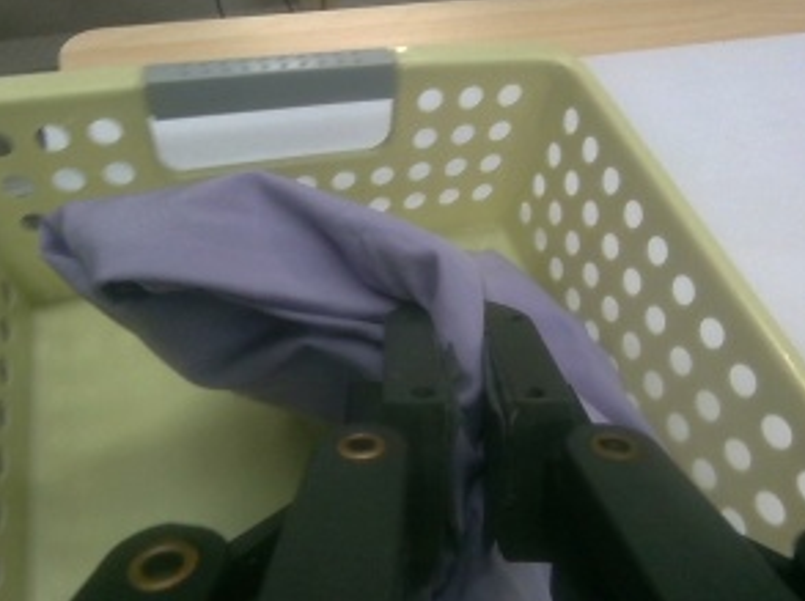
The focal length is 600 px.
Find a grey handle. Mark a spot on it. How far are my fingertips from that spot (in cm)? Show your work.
Where the fingertips would meet: pixel (447, 354), depth ≈ 11.4 cm
Grey handle: pixel (265, 83), depth ≈ 18.3 cm
Forward = object depth - fingertip depth = 18.3 - 11.4 = 6.9 cm
Right of the fingertips ≈ -5.0 cm
Down from the fingertips ≈ -7.9 cm
Total distance = √(forward² + right² + down²) = √(6.9² + (-5.0)² + (-7.9)²) = 11.6 cm
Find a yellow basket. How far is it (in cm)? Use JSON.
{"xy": [17, 440], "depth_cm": 18.4}
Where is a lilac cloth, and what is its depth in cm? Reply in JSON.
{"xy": [256, 273], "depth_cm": 10.8}
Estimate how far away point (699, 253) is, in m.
0.165
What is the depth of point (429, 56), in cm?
19.6
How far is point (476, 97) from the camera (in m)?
0.209
